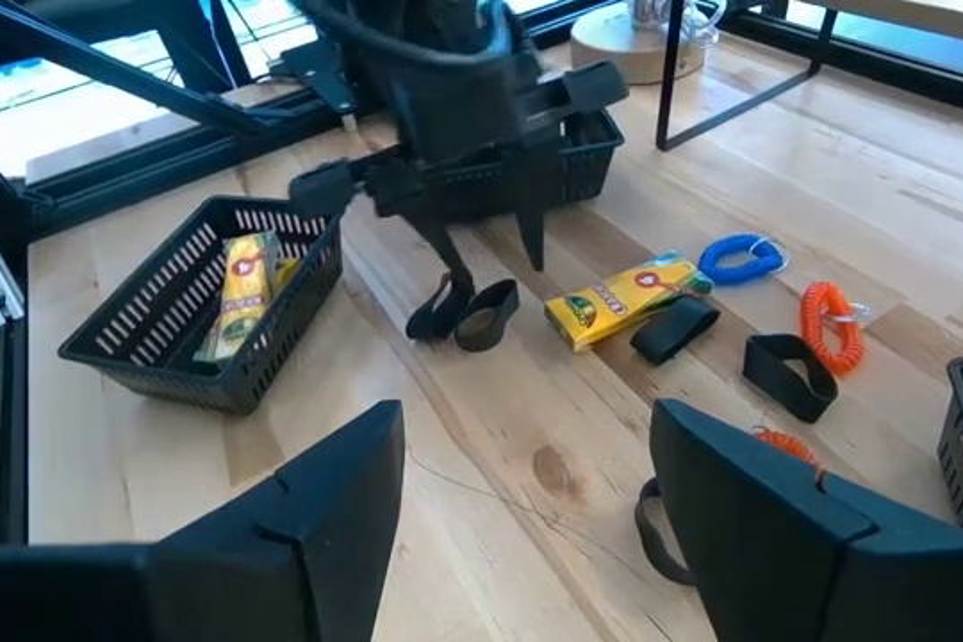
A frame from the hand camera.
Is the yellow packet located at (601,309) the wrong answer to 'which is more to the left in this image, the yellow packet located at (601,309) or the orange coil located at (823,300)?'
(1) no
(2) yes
1
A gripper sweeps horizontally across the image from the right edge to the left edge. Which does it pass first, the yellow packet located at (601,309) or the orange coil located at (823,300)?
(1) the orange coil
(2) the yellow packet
1
